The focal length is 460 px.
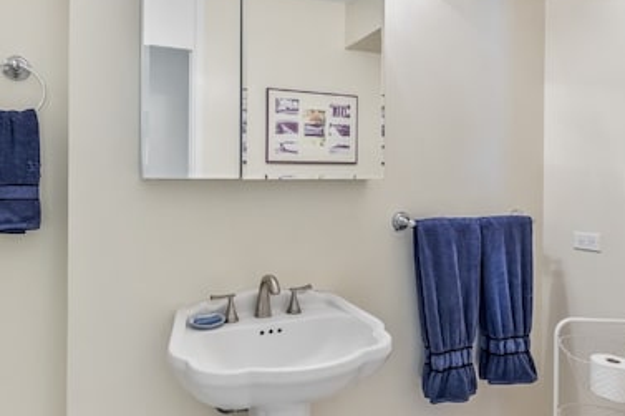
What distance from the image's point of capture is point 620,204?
5.74ft

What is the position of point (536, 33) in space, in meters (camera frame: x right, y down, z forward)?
(1.03, -0.80, 2.00)

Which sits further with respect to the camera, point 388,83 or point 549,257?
point 549,257

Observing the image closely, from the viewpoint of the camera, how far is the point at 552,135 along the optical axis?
2.01 metres

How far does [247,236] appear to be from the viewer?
157cm

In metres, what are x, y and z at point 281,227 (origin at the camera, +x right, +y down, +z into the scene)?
(-0.11, 0.06, 1.61)

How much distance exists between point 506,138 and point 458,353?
0.93 metres

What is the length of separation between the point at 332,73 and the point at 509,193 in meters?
0.98

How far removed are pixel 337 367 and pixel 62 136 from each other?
107cm

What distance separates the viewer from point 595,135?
71.8 inches

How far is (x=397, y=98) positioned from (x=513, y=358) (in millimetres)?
1126

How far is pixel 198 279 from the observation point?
1.52m

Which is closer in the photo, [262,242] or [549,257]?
[262,242]

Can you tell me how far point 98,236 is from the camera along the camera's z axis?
1.40 m

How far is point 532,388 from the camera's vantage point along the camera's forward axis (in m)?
2.12

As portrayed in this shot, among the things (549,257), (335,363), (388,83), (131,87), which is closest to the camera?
(335,363)

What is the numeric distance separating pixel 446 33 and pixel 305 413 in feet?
4.90

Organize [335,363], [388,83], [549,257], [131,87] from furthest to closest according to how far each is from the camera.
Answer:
[549,257] > [388,83] > [131,87] > [335,363]

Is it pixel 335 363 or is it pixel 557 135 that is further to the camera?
pixel 557 135

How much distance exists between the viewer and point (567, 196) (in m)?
1.96

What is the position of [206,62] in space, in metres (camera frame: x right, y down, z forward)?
(-0.33, -0.47, 1.43)

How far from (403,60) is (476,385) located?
1297mm

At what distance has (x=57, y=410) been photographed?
1.50 meters
